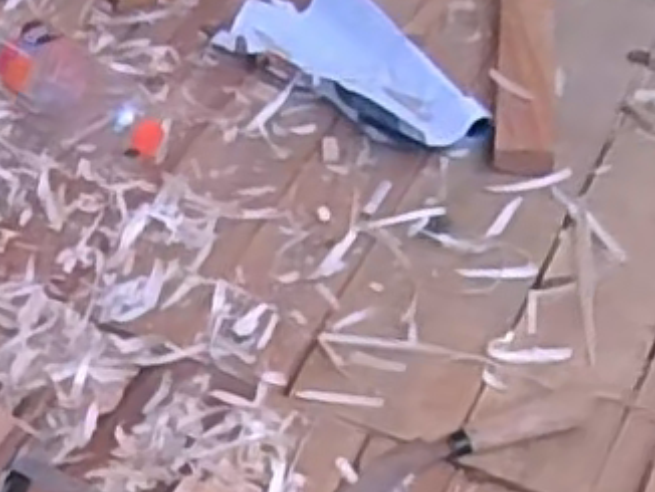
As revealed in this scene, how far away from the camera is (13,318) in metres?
0.888

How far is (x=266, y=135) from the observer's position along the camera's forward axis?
1029 millimetres

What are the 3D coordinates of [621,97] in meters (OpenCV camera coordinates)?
(0.241, -0.122, 1.046)

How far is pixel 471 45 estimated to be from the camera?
112.7 centimetres

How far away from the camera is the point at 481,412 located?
834 mm

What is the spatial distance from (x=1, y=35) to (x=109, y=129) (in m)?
0.137

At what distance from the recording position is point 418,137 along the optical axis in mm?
973

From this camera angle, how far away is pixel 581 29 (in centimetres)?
111.0

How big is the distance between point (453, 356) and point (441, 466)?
3.51 inches

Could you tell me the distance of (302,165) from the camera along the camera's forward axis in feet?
3.300

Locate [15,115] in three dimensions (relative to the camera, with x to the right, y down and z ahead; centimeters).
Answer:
(-27.2, -11.4, 105.9)

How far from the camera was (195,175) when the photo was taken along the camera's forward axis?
996mm

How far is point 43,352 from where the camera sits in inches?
34.20

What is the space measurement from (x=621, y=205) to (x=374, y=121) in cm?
20.4

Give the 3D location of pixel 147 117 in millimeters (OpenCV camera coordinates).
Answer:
(-149, -106, 1014)

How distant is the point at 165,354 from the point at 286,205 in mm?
170
